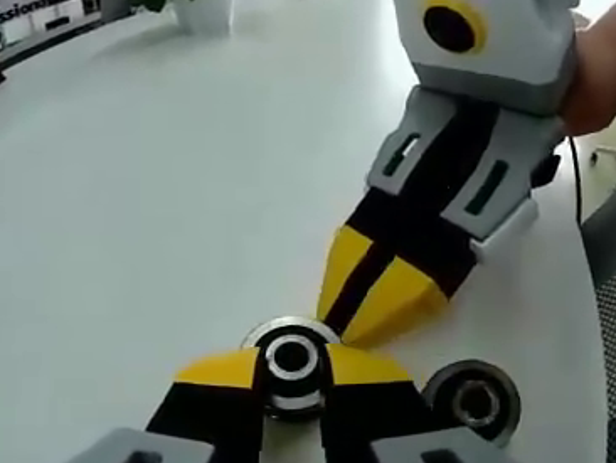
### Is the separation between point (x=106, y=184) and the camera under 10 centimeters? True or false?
False

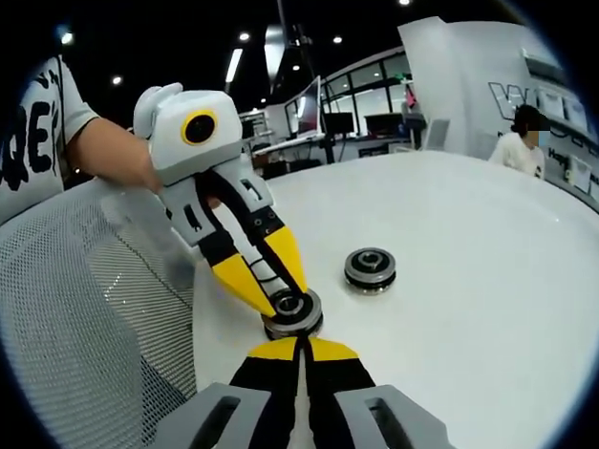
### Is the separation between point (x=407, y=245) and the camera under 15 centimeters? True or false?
False

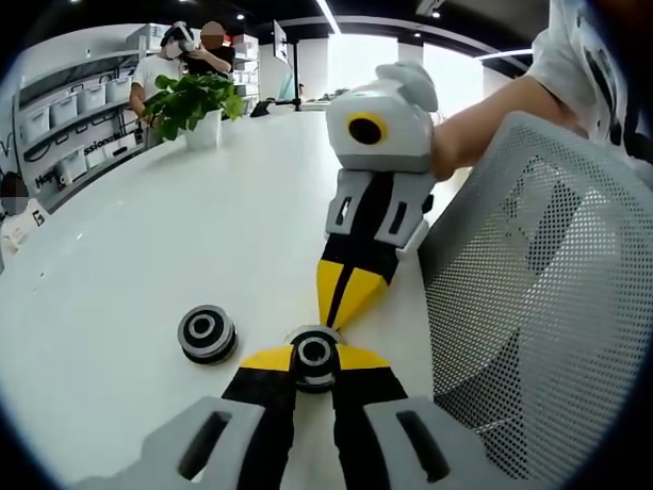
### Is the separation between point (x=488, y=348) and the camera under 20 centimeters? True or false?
True

